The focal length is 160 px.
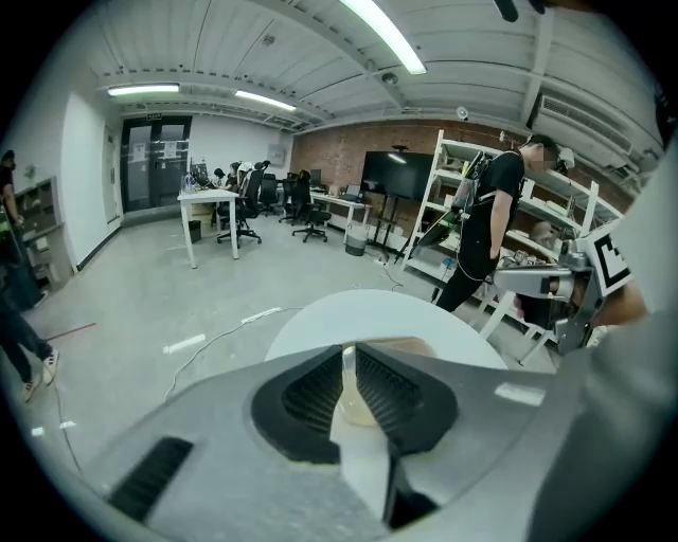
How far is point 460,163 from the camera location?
157.5 centimetres

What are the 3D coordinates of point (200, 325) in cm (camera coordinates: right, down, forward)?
(-98.2, 40.0, 84.7)

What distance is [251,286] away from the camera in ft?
4.41

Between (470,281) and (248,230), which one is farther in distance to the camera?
(248,230)

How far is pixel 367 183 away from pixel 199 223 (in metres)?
2.74

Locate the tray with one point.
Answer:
(413, 344)

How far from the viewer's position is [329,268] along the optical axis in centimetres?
193.7

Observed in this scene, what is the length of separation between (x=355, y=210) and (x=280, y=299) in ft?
8.56

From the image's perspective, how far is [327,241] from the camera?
2.81 metres

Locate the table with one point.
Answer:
(371, 314)

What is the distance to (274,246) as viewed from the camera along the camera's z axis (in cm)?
223.3

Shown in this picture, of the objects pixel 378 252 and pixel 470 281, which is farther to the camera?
pixel 378 252

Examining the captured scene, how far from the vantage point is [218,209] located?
1.83m

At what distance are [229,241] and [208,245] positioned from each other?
1.018 feet

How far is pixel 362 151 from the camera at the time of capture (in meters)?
2.87

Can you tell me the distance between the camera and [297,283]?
154.2 cm

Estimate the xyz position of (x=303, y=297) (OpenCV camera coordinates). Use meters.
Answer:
(-0.353, 0.268, 1.363)

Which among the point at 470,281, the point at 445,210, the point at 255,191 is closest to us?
the point at 470,281

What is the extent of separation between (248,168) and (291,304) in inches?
104.46
